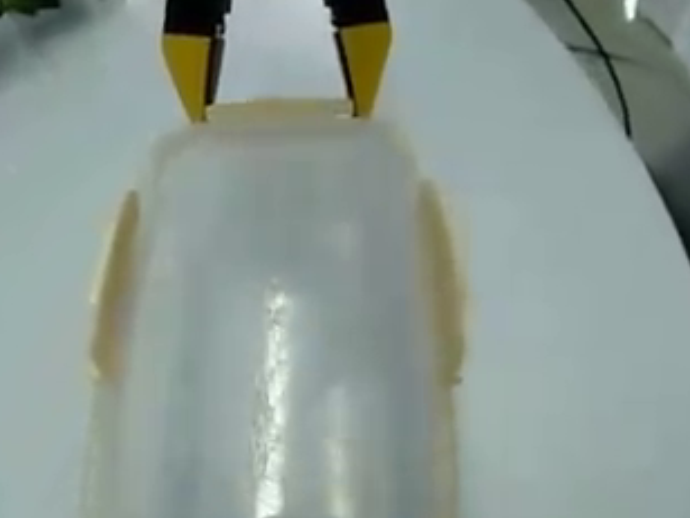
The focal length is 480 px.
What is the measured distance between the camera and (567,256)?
0.257 m

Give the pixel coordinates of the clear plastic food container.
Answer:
(269, 366)

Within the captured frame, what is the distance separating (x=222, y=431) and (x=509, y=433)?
0.130m

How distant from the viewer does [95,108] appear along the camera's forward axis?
1.182 feet

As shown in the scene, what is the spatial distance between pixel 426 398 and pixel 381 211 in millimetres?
92

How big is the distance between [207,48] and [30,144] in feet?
0.888

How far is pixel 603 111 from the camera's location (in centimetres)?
34.1

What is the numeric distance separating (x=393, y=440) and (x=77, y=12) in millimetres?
641

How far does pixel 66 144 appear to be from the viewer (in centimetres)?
33.5

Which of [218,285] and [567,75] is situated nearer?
[218,285]

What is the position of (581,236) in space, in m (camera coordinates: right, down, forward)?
(0.144, -0.021, 0.266)

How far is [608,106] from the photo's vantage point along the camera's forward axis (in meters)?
0.345

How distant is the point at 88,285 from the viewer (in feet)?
0.829

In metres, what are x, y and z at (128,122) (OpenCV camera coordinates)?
(-0.163, -0.116, 0.341)

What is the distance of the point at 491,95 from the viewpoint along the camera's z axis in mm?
342

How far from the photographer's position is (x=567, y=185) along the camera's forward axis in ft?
0.951

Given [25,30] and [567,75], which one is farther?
[25,30]

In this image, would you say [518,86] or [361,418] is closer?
[361,418]
